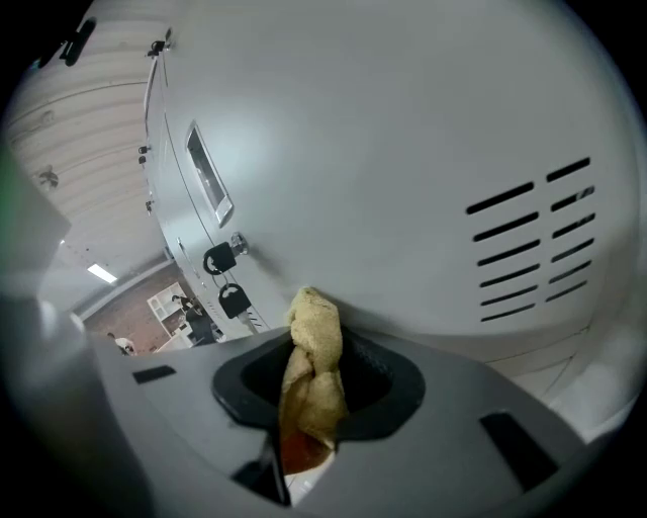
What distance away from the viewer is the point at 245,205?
0.097 metres

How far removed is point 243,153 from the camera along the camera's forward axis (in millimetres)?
78

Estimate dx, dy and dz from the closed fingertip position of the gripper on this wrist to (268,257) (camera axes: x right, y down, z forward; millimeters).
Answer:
(-33, -50, 2)

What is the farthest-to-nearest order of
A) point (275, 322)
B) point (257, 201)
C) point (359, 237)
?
point (275, 322) → point (257, 201) → point (359, 237)

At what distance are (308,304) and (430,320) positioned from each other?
0.072m

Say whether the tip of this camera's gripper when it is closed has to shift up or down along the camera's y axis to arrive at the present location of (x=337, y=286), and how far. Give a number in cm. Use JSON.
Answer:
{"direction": "up", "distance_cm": 3.4}

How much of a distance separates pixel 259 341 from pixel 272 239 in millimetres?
62

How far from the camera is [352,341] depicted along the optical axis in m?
0.080

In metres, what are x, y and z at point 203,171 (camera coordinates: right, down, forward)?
(-0.109, -0.075, 0.108)

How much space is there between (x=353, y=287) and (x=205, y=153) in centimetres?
15.7

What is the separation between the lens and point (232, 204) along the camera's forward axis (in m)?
0.104

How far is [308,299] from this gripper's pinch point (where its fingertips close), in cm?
2.1

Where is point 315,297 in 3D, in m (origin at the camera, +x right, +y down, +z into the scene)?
(-0.005, 0.028, 0.094)

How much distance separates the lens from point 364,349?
0.071 metres

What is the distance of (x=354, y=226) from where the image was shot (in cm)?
6.5

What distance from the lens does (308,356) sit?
80 mm

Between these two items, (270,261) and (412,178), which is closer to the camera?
(412,178)

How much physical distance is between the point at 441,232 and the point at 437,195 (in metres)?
0.014

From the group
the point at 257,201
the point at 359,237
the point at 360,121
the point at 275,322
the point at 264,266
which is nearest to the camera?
the point at 360,121

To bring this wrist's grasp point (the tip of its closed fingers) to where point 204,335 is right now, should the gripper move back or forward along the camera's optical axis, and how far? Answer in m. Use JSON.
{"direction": "forward", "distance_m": 1.372}

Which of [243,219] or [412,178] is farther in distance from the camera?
[243,219]

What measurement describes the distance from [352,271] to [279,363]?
0.217ft

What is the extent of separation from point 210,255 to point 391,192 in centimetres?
12.0

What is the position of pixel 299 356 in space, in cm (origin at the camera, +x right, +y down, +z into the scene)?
(-1.4, 6.0, 7.9)

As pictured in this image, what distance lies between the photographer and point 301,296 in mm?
106

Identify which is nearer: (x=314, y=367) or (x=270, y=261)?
(x=314, y=367)

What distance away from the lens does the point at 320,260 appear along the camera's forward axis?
8.4cm
